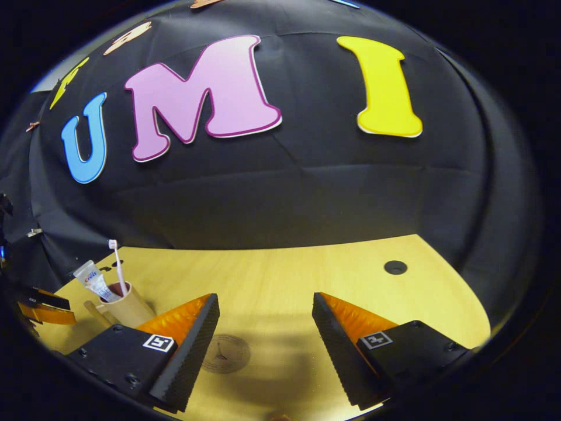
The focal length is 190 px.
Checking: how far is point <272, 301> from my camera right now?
30.1cm.
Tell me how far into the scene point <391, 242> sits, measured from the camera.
42.4cm.
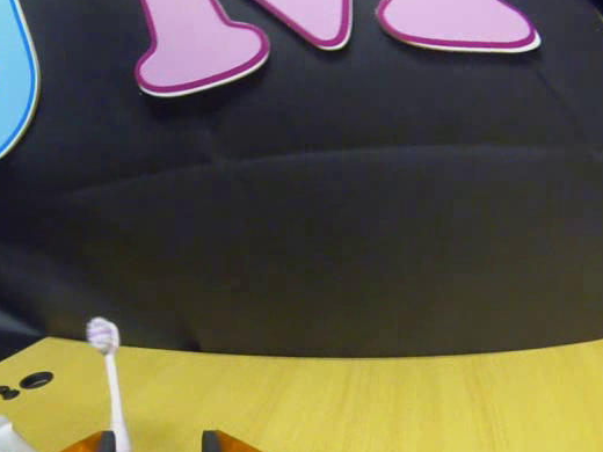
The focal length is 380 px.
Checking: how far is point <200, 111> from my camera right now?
31.4cm.
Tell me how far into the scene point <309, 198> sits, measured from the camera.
33.4cm.
